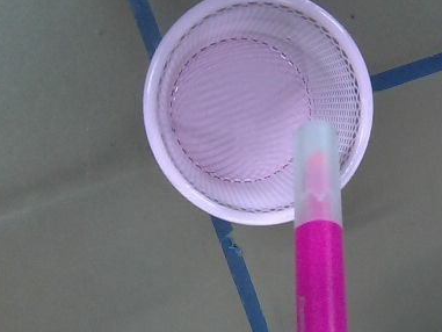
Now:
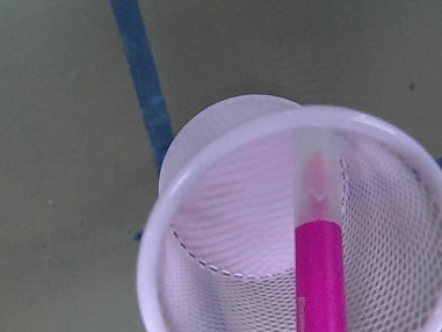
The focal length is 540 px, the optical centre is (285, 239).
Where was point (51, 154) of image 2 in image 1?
[85, 92]
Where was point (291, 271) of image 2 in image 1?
[276, 170]
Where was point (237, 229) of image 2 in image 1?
[229, 139]
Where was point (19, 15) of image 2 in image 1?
out of view
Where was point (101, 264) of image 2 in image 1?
[128, 177]
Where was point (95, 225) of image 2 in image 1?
[121, 146]
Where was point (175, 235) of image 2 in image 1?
[182, 146]
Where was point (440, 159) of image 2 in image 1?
[385, 72]
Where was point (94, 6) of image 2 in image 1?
out of view
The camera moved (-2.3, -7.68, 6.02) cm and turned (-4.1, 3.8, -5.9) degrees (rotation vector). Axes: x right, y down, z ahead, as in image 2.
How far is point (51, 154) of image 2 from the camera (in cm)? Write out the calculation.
In image 1: (85, 92)
Lens distortion: small
Without the rotation = (85, 92) rotated by (4.1, -3.8, 5.9) degrees = (57, 22)
Parallax in y = 22 - 154 = -132 px
Pixels from centre = 22 - 239 = -217 px
Depth = (focal length * move down - pixels from centre * move ahead) / parallax = (540 * (-7.68) - (-217) * 6.02) / (-132) = (-4147.2 - (-1306.34)) / (-132) = -2840.86 / (-132) = 21.5 cm
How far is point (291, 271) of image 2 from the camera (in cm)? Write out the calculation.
In image 1: (276, 170)
Lens distortion: small
Without the rotation = (276, 170) rotated by (4.1, -3.8, 5.9) degrees = (249, 128)
Parallax in y = 128 - 271 = -143 px
Pixels from centre = 128 - 239 = -111 px
Depth = (focal length * move down - pixels from centre * move ahead) / parallax = (540 * (-7.68) - (-111) * 6.02) / (-143) = (-4147.2 - (-668.22)) / (-143) = -3478.98 / (-143) = 24.3 cm
